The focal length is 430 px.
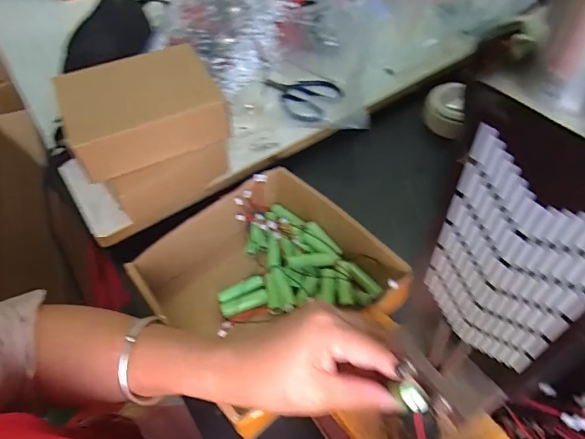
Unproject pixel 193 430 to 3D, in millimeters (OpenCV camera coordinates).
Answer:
(-119, 252, 509)

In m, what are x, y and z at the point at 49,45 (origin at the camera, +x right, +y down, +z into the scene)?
(-0.467, -0.333, 0.818)

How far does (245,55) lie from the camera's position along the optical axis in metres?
0.64

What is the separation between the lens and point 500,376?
181mm

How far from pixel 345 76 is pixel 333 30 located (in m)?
0.11

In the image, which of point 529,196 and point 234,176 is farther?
point 234,176

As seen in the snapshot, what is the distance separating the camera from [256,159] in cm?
55.0

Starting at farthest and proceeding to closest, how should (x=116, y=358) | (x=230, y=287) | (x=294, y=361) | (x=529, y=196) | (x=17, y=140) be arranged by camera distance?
(x=17, y=140), (x=230, y=287), (x=116, y=358), (x=294, y=361), (x=529, y=196)

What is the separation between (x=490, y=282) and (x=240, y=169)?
41.8cm

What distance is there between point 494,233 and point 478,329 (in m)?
0.06

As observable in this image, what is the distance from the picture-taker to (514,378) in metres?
0.18

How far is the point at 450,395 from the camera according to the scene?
0.21m

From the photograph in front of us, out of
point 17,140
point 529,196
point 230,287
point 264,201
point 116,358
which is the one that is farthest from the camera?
point 17,140

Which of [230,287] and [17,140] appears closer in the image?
[230,287]

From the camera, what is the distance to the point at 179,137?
0.46 m

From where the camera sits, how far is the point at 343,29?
0.68 m

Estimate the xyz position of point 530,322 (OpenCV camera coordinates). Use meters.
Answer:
(0.085, 0.037, 0.151)

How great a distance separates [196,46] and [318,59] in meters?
0.19

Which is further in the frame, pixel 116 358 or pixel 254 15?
pixel 254 15

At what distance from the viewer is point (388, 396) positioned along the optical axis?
27.4 centimetres

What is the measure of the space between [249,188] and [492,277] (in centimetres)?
35.2

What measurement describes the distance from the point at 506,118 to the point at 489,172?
20 mm

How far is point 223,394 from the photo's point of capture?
27.5 cm
